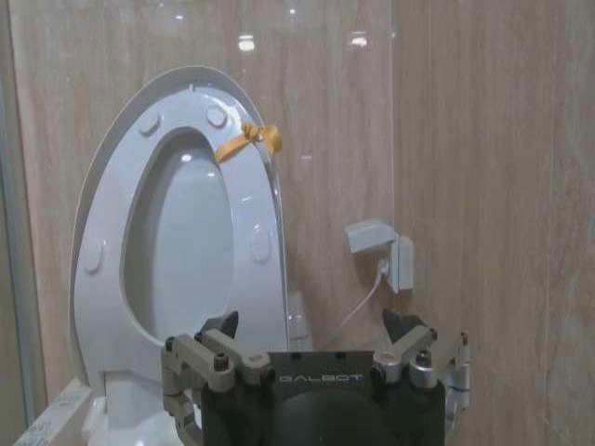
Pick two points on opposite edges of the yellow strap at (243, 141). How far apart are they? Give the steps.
Physical size ≈ 10.7 cm
Edges: (221, 145), (280, 135)
Size in pixels = √((280 − 221)² + (145 − 135)²) = 60 px
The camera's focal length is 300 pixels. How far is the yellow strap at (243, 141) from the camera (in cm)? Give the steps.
Depth = focal length × physical size ÷ size in pixels = 300 × 10.7 ÷ 60 = 53.5 cm
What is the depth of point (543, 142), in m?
0.307
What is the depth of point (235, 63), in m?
0.815
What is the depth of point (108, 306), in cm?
51.0
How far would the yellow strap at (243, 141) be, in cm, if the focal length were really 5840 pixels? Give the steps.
Depth = focal length × physical size ÷ size in pixels = 5840 × 10.7 ÷ 60 = 1041.5 cm
